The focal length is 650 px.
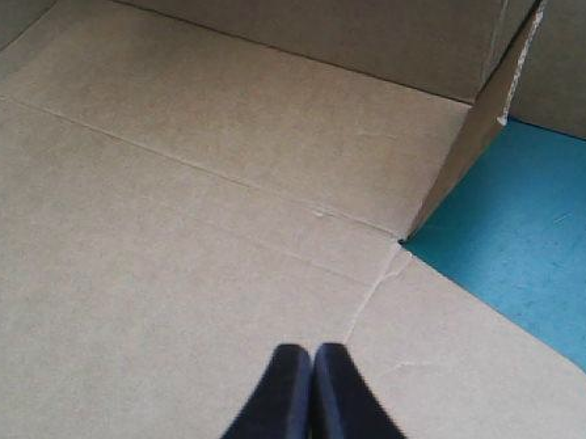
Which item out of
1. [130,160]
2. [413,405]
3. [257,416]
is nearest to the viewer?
[257,416]

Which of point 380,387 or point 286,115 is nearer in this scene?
point 380,387

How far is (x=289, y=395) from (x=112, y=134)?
0.285 meters

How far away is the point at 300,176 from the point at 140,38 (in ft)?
0.495

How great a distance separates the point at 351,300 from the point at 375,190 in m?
0.064

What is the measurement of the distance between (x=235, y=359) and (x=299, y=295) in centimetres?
4.0

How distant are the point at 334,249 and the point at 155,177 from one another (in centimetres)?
10.2

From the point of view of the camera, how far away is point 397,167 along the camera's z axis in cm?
33.1

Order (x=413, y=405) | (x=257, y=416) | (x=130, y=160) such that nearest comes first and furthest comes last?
(x=257, y=416), (x=413, y=405), (x=130, y=160)

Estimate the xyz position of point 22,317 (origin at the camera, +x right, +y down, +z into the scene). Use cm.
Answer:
(-11.8, 4.3, 28.7)

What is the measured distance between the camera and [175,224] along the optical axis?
1.032ft

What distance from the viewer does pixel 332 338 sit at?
27.4cm

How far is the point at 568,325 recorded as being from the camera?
0.272 m

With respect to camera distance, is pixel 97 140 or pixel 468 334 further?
pixel 97 140

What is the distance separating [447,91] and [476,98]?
1.6 cm

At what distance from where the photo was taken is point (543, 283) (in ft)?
0.936

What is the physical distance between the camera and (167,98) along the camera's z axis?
36.9 centimetres

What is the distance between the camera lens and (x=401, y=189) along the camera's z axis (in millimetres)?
322

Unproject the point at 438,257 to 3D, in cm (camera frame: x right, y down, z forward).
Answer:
(6.7, 1.7, 29.6)

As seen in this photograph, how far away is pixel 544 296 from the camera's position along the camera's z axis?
28.1 cm

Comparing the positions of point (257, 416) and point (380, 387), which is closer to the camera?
point (257, 416)

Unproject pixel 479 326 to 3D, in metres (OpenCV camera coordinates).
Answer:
(0.079, 0.046, 0.274)

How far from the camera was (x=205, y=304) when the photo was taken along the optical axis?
0.287 m
